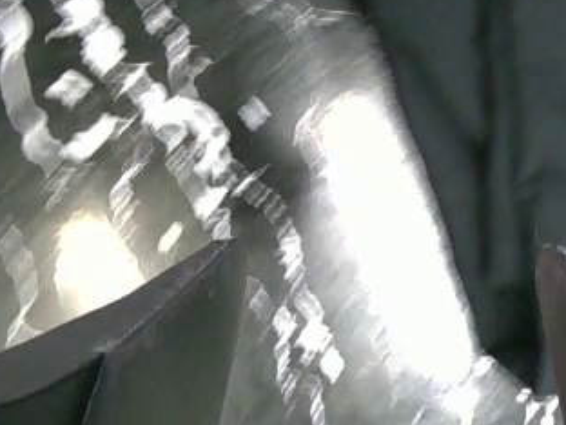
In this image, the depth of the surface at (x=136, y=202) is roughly 290 mm.
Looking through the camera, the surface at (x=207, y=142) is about 288 mm away.
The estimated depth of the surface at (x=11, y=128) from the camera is 282 mm.
